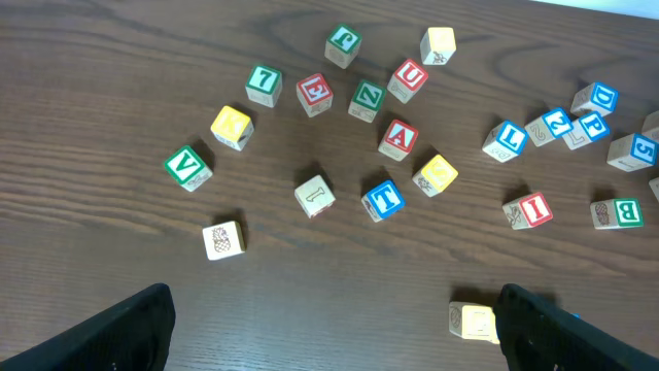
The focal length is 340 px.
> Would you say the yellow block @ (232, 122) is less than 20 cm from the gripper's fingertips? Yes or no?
No
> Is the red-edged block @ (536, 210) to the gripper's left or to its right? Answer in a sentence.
Relative to the end effector, the red-edged block @ (536, 210) falls on the right.
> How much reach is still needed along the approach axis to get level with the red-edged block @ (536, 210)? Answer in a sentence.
The red-edged block @ (536, 210) lies ahead of the gripper tips, along the gripper axis, by 23.1 cm.
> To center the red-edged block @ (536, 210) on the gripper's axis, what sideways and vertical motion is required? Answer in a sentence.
To center the red-edged block @ (536, 210) on the tool axis, the gripper moves 21.5 cm right and 10.4 cm down.
